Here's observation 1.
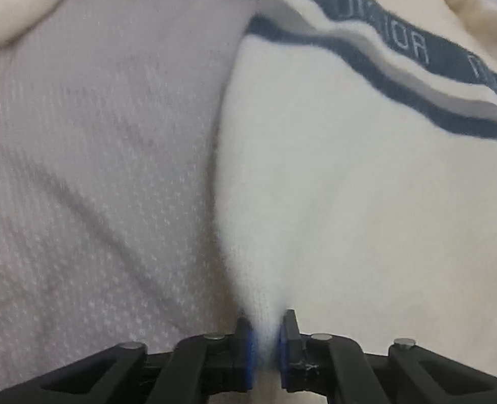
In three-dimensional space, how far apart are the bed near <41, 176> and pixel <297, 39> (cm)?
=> 22.3cm
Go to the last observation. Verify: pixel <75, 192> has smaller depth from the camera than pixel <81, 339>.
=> no
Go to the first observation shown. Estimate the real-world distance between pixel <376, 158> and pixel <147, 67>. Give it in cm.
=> 17.8cm
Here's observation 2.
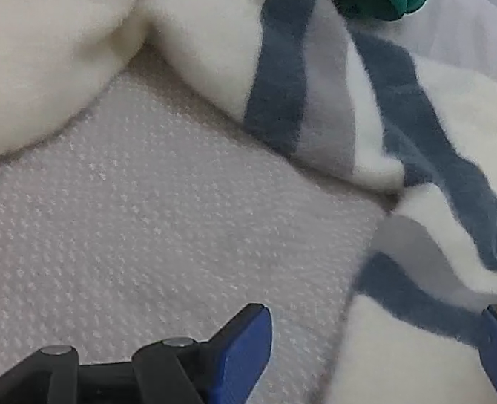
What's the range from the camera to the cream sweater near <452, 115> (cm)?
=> 41.5cm
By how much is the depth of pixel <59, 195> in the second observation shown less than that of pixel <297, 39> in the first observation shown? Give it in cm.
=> 4.3cm
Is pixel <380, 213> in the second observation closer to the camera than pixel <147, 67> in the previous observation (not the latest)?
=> no
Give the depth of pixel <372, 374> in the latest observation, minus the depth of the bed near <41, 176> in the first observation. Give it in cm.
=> 4.3cm
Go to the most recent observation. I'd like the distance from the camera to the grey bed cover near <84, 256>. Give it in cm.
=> 23.6cm
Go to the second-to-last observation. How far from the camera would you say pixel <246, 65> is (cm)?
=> 26.4cm
